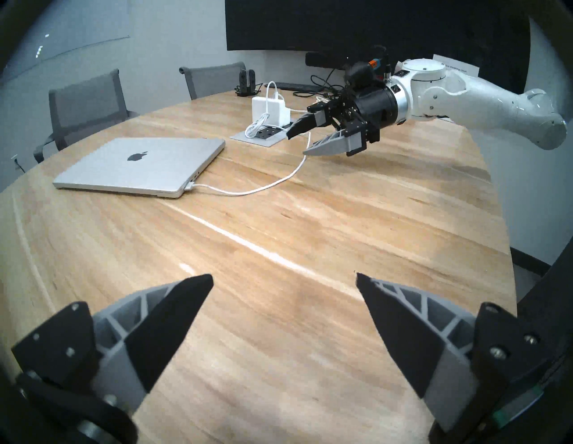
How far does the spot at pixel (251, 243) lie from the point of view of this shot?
About 26.4 centimeters
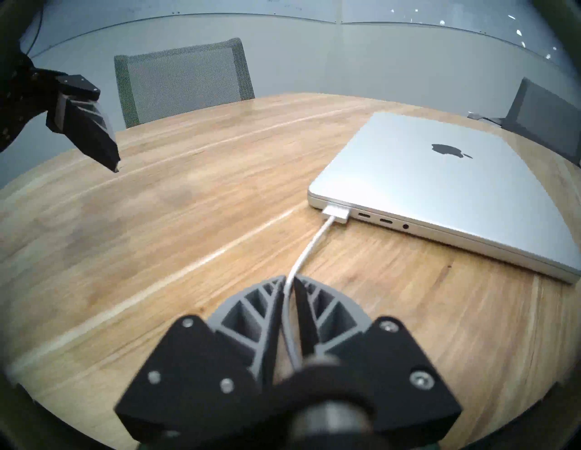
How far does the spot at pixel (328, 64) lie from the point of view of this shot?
About 221.9 centimeters
